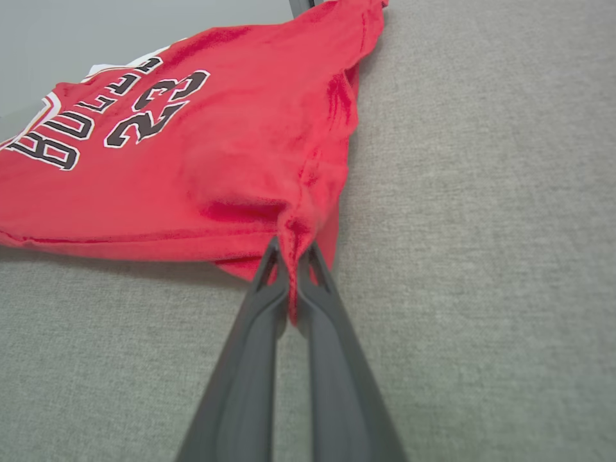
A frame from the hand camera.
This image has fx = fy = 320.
| farther of pixel (550, 304) and pixel (8, 274) | pixel (8, 274) |
| farther of pixel (486, 290) and pixel (235, 107) | pixel (235, 107) |
| farther of pixel (568, 430) and pixel (137, 436) | pixel (137, 436) |
| pixel (137, 436) to pixel (486, 290) dist | 0.148 m |
